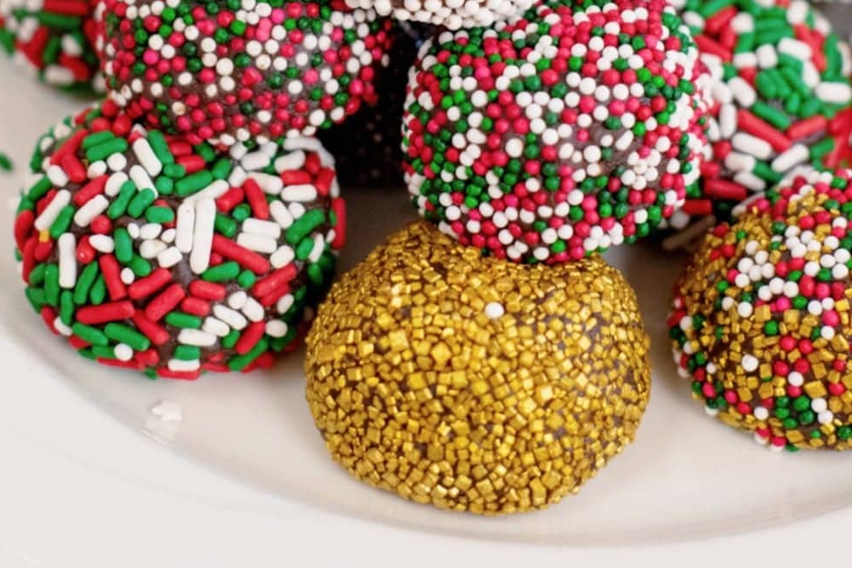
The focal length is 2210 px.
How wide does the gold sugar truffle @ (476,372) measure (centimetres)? Approximately 3.2 cm.
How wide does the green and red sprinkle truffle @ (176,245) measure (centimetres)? Approximately 3.1 cm.
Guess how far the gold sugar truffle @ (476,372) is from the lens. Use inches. Roughly 8.1 in.
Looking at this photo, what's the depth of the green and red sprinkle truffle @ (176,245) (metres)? Close to 0.213 m.
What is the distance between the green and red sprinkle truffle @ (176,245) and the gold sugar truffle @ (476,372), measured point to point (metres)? Straight line: 0.031 m.
